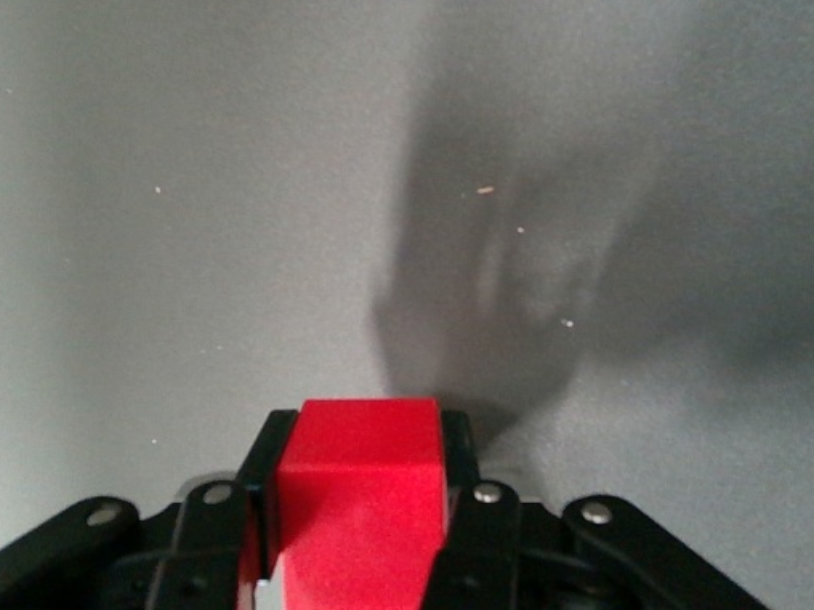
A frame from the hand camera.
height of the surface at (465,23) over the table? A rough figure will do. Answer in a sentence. It's 0 centimetres up.
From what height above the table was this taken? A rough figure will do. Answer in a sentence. The camera is at 13 centimetres.
